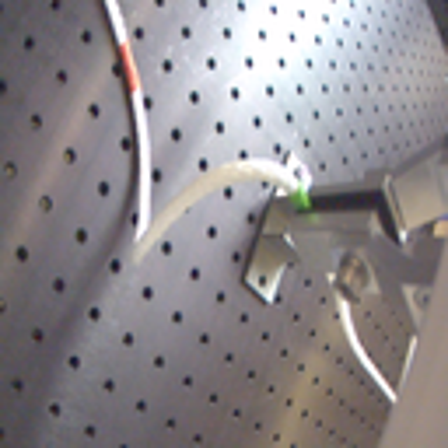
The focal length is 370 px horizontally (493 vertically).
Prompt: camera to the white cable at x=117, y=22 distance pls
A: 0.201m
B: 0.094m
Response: A

